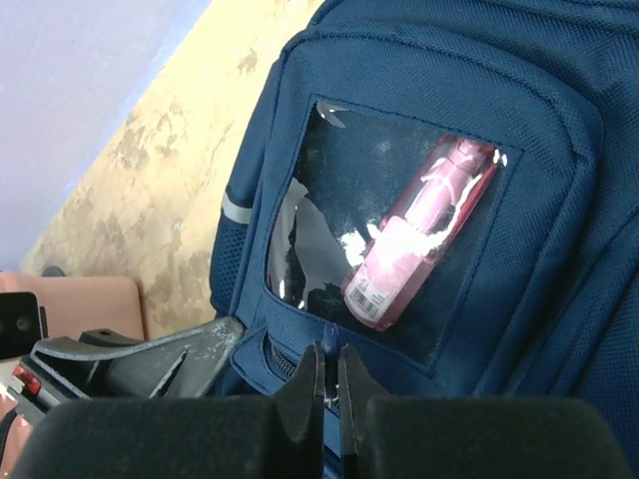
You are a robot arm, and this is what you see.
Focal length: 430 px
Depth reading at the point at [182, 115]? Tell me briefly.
Approximately 37.9 centimetres.
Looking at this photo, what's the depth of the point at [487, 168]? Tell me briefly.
Around 12.3 centimetres.
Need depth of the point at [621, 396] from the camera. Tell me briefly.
About 10.5 centimetres from the camera.
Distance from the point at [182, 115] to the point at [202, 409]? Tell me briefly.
Close to 38.1 centimetres.
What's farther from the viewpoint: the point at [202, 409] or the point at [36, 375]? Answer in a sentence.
That would be the point at [36, 375].
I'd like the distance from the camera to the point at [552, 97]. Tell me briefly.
Roughly 11.0 centimetres from the viewpoint.
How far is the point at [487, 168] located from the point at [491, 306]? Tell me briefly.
Around 4.1 centimetres.
